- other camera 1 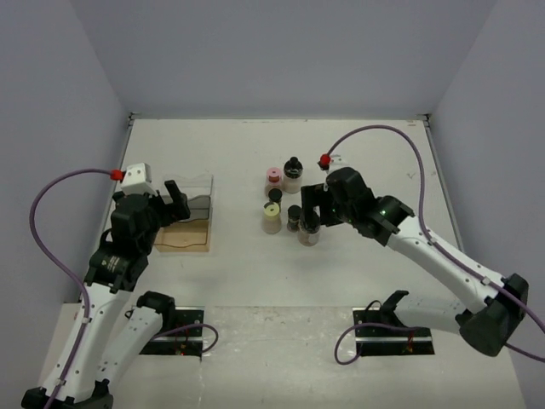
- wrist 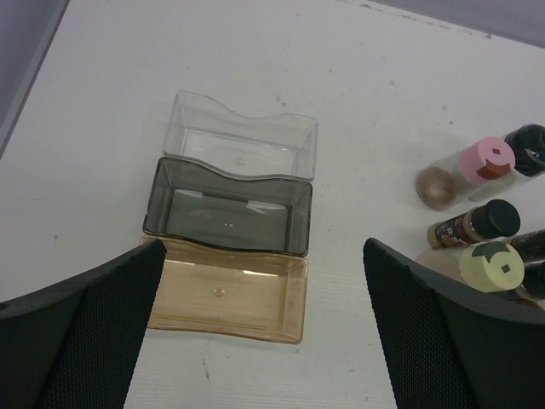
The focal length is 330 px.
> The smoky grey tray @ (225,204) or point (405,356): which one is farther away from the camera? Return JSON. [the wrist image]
{"value": "smoky grey tray @ (225,204)"}
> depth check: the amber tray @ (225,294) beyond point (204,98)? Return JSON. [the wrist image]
{"value": false}
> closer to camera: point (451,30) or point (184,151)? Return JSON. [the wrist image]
{"value": "point (184,151)"}
